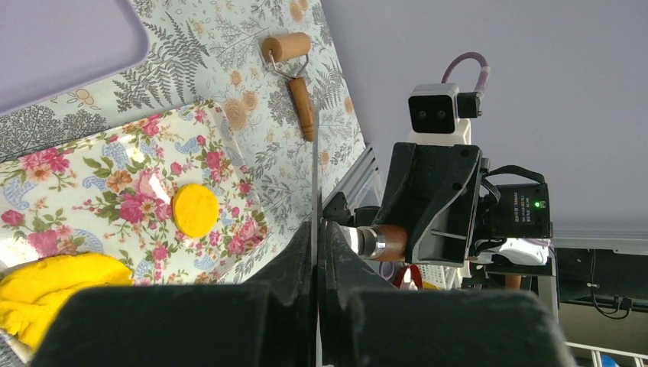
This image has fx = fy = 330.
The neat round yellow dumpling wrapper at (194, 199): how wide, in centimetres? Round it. Just about 6 centimetres.
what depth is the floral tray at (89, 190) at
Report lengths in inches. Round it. Its depth is about 12 inches.
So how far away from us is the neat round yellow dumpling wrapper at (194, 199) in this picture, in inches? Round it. 16 inches or so.
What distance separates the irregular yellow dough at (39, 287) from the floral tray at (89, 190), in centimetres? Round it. The distance is about 9 centimetres.
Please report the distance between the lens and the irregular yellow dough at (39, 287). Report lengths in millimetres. About 266 millimetres.
